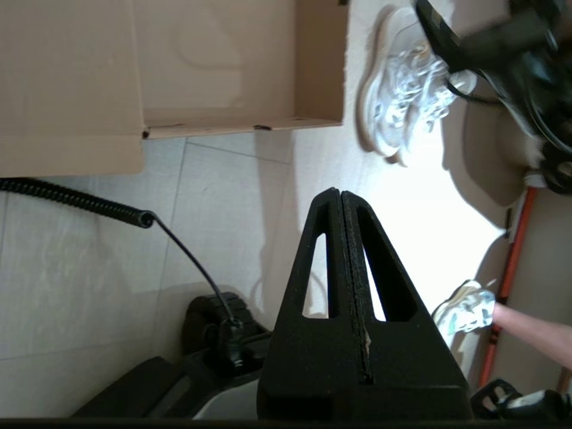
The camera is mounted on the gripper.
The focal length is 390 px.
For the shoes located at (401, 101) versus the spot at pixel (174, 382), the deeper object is the shoes located at (401, 101).
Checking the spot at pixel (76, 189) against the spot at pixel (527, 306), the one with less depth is the spot at pixel (76, 189).
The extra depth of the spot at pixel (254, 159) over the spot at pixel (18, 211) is 7.0 inches.
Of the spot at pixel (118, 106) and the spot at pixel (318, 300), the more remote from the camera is the spot at pixel (318, 300).
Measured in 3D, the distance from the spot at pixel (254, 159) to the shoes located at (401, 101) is 13.3 inches.
